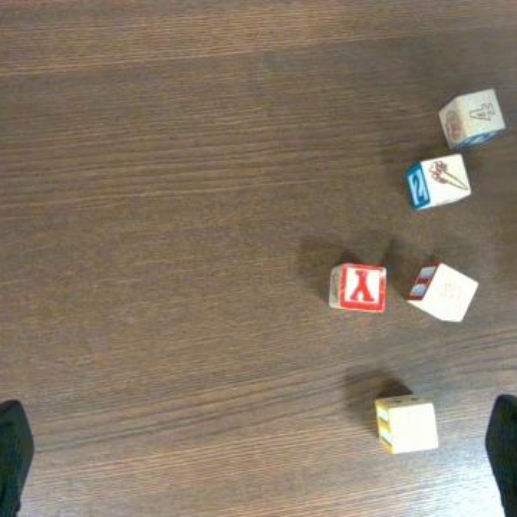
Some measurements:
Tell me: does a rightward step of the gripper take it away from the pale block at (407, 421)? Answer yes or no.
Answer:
No
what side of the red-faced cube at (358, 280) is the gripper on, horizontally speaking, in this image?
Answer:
Left
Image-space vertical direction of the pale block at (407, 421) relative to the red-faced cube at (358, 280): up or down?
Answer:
Down
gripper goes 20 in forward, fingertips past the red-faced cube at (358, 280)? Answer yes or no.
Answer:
Yes
